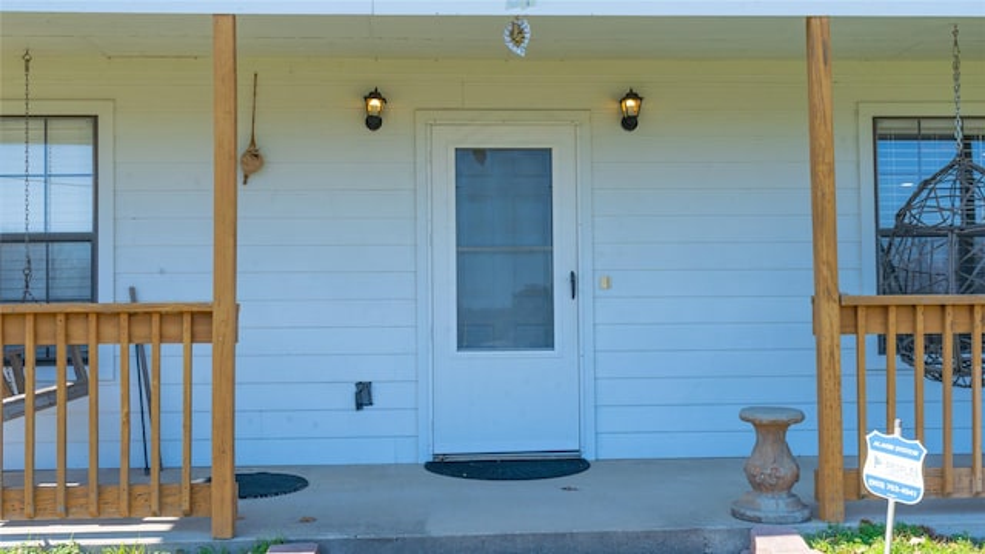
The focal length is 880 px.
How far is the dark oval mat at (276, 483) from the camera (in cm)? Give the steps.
Endpoints: (237, 486), (309, 483)
Physical span ≈ 37.2 cm
Span in the image = √((309 - 237)² + (486 - 483)²) = 72 px
Depth = focal length × physical span / span in the image = 880 × 37.2 / 72 = 454.7 cm
